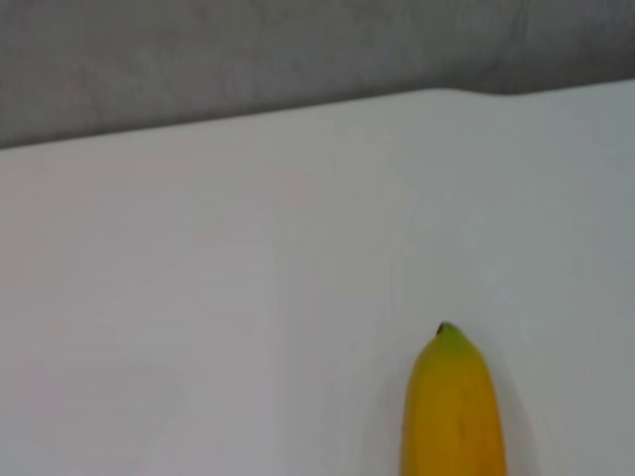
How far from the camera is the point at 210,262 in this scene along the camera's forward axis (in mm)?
440

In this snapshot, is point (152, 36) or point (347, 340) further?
point (152, 36)

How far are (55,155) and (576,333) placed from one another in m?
0.43

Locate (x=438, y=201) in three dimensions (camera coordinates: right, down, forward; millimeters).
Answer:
(93, -29, 443)

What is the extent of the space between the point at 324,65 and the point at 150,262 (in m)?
0.22

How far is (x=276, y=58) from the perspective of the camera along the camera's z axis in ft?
1.65

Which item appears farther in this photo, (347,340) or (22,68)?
(22,68)

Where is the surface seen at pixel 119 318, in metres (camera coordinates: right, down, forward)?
(-0.133, 0.055, 0.423)

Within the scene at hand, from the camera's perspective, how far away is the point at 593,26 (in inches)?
19.43

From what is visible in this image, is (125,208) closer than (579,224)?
No

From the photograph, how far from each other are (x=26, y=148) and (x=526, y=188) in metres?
0.42

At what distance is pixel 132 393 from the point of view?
388 mm

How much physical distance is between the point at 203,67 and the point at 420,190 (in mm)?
209

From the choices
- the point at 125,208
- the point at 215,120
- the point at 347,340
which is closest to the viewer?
the point at 347,340

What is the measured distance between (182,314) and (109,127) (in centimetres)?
22.3

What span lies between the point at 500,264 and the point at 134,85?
33.2 cm

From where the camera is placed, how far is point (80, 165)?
1.694 ft

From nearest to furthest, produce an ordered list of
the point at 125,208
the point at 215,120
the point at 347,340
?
the point at 347,340 → the point at 125,208 → the point at 215,120

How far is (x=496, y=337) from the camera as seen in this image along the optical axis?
1.227 ft

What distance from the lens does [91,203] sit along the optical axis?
0.49m

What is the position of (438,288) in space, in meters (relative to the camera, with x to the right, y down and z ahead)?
(0.084, 0.032, 0.401)

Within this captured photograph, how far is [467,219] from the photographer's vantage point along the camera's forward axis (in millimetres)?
430

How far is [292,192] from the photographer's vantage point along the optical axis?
1.533 ft
